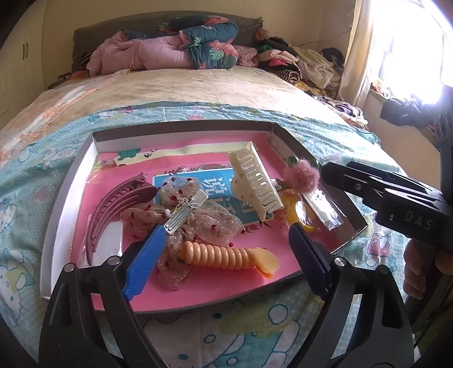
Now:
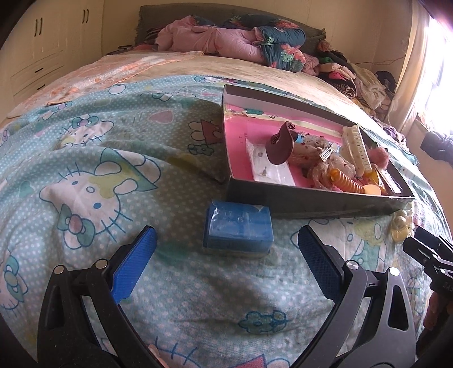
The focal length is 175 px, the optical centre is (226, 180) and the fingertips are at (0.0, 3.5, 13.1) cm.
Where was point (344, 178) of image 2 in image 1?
[202, 254]
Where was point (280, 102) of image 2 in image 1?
[161, 130]
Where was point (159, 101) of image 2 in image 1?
[43, 172]
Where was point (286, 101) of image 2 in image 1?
[168, 127]
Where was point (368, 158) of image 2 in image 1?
[277, 188]
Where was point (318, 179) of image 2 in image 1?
[164, 262]
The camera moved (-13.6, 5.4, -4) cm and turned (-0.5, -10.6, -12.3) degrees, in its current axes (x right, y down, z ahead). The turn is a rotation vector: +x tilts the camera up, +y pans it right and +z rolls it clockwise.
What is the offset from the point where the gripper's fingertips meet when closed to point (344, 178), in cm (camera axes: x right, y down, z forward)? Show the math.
In image 1: (202, 254)
Lens distortion: too large to triangulate
Estimated depth ≈ 15.9 cm
Right of the camera ≈ 13.0 cm
Down from the camera ≈ -0.2 cm
From the fingertips = (right, down, depth) - fingertips = (13.0, -0.2, 15.9) - (0.0, 3.5, 13.1) = (13.0, -3.7, 2.8) cm
Between the fingers? no
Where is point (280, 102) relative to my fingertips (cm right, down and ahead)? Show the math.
In image 1: (161, 130)
Lens distortion: too large to triangulate
Estimated depth ≈ 28.7 cm
Right of the camera ≈ 10.0 cm
Down from the camera ≈ -14.3 cm
From the fingertips = (right, down, depth) - fingertips = (10.0, -14.3, 28.7) - (0.0, 3.5, 13.1) = (10.0, -17.8, 15.6) cm
Between the fingers? no
